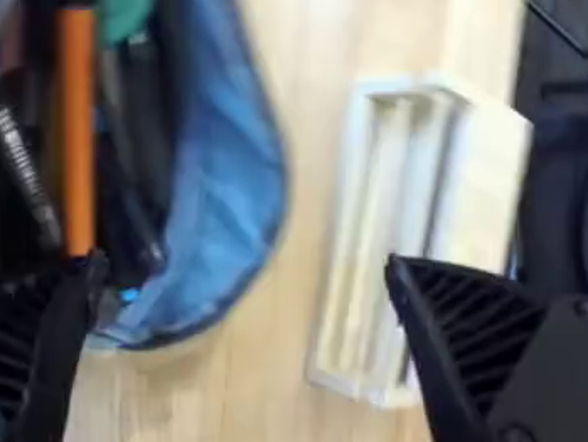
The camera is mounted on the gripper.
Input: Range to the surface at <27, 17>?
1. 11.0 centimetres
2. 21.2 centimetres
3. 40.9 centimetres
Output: 2
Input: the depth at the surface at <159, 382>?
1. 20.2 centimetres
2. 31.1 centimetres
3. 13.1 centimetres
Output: 2
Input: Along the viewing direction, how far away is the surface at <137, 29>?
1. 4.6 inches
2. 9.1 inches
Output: 2
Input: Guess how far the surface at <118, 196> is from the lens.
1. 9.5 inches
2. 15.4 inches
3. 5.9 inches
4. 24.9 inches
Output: 1
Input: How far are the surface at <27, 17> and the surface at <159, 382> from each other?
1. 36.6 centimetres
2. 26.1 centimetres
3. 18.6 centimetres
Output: 3
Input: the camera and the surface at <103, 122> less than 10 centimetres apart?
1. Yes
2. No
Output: 2
